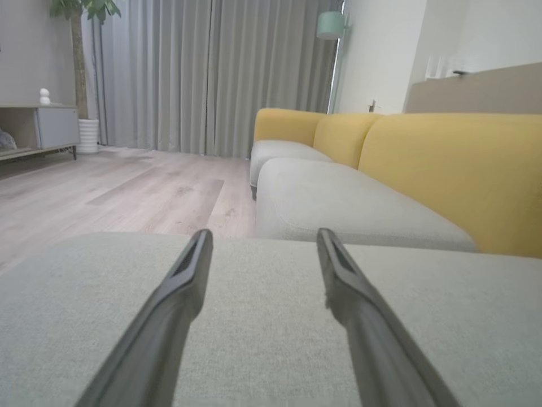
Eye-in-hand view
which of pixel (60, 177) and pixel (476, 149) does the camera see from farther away Pixel (60, 177).
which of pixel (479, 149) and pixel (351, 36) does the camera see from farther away Pixel (351, 36).
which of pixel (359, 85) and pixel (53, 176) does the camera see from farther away Pixel (359, 85).
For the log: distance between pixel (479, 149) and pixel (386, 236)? 0.43 m.
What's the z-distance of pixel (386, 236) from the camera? 0.67 m.
